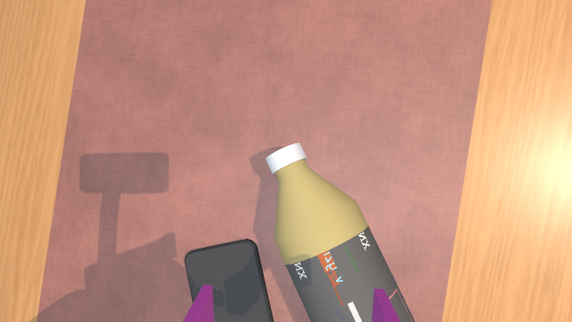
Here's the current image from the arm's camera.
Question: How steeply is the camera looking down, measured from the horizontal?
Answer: 78 degrees.

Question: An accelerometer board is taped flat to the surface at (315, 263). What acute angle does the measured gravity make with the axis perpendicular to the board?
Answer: 11 degrees.

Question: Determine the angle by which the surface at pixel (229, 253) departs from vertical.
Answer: 90 degrees.

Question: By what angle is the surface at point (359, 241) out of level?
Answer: 49 degrees.

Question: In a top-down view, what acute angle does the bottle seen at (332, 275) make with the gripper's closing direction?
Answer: 64 degrees.

